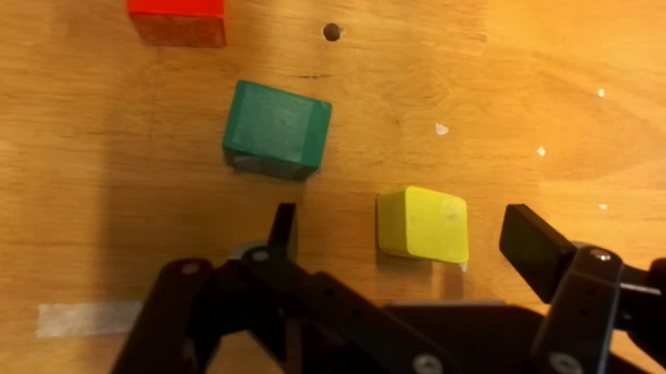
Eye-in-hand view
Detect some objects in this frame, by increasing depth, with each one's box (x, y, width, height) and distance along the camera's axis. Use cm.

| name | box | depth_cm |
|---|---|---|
| green block | [222, 81, 110, 99] | 14.5 |
| red block | [128, 0, 98, 47] | 16.1 |
| yellow block | [377, 186, 92, 77] | 16.4 |

